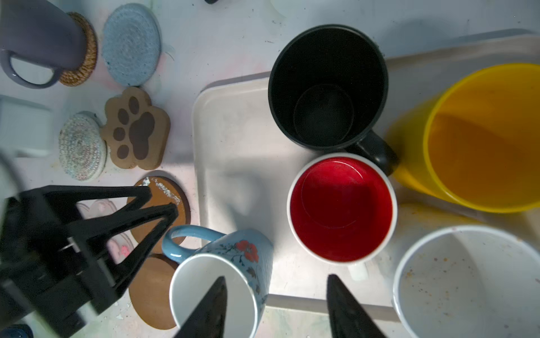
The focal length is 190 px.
Distance from the claw tips to the lacy coaster at (81, 146) is estimated at 40.9 cm.
The move that takes the tool tip to the blue-grey coaster at (131, 44), in its own frame, is 20.9 cm to the left, 12.5 cm up and 27.7 cm forward.
Measured sideways from the fingers, the position of the paw coaster at (137, 129) is 20.7 cm to the left.
To line the gripper up with the paw coaster at (137, 129) in its own frame, it must move 1.7 cm up.
